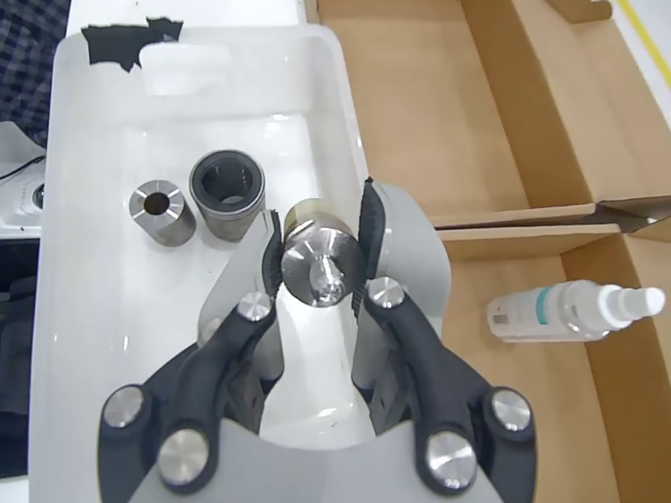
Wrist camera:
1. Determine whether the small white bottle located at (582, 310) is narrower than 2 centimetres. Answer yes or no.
No.
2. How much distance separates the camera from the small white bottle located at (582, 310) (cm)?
21.8 centimetres.
